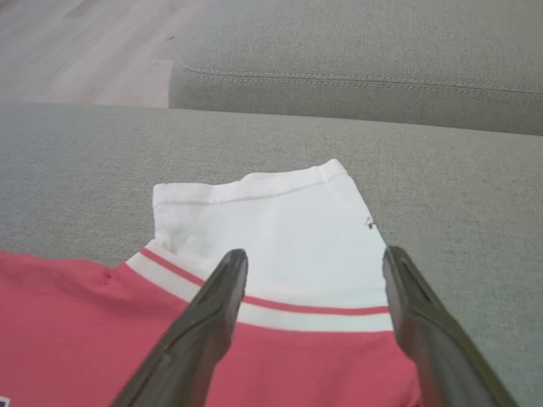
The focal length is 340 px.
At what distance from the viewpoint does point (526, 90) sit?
346 millimetres

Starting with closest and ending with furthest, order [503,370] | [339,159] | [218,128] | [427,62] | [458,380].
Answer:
[458,380] → [503,370] → [339,159] → [218,128] → [427,62]

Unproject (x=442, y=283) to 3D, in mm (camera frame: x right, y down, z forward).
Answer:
(91, 43, 168)

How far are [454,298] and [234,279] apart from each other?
0.130 metres

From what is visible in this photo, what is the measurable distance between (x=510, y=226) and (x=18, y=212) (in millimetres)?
322

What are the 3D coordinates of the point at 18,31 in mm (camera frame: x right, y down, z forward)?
(-1023, -695, 1496)

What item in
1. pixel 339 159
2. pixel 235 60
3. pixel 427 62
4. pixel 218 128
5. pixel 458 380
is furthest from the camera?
pixel 235 60

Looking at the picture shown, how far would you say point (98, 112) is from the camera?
33.6 centimetres

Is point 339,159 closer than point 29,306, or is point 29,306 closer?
point 29,306

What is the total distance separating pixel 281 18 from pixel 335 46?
0.092m

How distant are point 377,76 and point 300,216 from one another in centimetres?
25.3

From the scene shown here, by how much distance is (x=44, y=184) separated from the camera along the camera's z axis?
0.864 feet

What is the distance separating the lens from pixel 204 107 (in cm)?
45.7

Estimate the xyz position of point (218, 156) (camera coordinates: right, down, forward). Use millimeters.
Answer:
(-38, -35, 261)

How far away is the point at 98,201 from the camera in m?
0.242

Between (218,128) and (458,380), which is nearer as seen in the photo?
(458,380)

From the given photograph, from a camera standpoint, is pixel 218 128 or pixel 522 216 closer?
pixel 522 216

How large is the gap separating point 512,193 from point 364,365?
0.154m

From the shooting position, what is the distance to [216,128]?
29.2 centimetres

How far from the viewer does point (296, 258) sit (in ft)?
0.617

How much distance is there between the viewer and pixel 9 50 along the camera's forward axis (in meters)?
1.389

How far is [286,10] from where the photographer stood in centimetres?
45.8

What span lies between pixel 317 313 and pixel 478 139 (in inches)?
7.59
